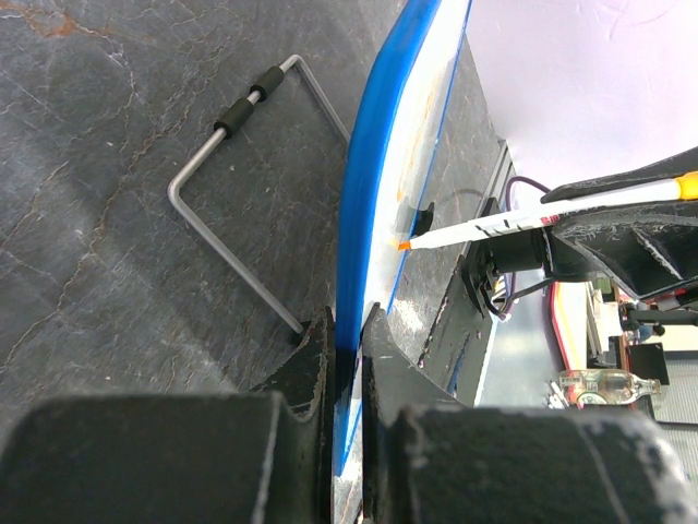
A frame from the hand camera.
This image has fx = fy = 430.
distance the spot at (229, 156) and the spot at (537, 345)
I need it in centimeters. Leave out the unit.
68.6

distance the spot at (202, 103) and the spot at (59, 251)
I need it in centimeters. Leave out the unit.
10.3

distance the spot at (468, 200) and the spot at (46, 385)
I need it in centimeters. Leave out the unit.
49.4

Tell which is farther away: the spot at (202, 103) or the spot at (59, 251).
spot at (202, 103)

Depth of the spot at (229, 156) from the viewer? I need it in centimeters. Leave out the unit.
22.5

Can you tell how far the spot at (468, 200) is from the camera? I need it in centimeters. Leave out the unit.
55.1

